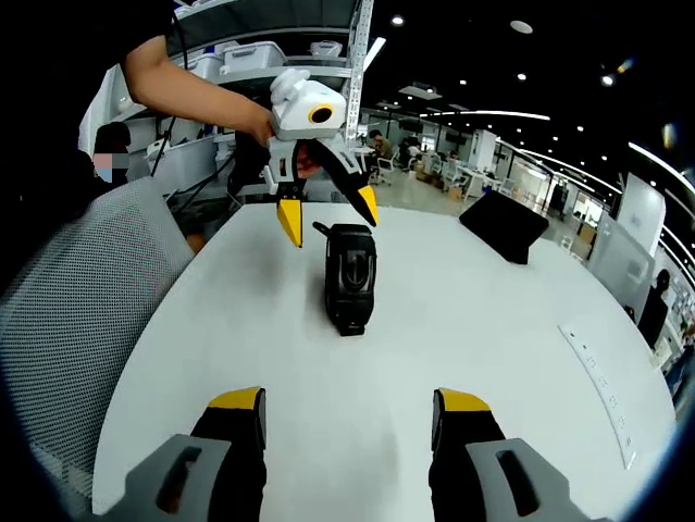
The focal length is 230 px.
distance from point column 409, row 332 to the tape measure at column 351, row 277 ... 0.081m
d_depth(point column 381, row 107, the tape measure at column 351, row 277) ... 4.691m
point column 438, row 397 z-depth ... 0.086m
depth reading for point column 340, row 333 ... 0.213m
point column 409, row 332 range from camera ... 0.216m
